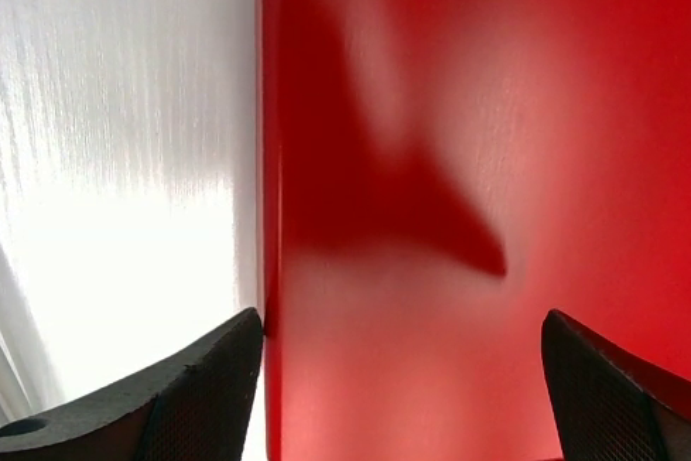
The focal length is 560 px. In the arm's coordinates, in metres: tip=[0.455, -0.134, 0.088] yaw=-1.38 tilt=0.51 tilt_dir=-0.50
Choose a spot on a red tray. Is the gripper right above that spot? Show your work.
Red tray: pixel (592, 116)
Spot straight below the gripper: (393, 309)
Gap right in the image ≈ 0.053 m
Gap up in the image ≈ 0.050 m
Image right, in the arm's axes = (cos(yaw), sin(yaw)) = (cos(-1.38), sin(-1.38)) = (0.190, -0.982)
Image up, in the arm's axes = (-sin(yaw), cos(yaw)) = (0.982, 0.190)
Move = gap right × image right + gap up × image up = 0.053 × (0.190, -0.982) + 0.050 × (0.982, 0.190) = (0.059, -0.043) m
New position = tip + move = (0.455, -0.134) + (0.059, -0.043) = (0.514, -0.177) m
Distance to move = √(0.059² + (-0.043)²) = 0.073 m
Lined up (within 0.02 m)? 0.073 ≥ 0.02, so no
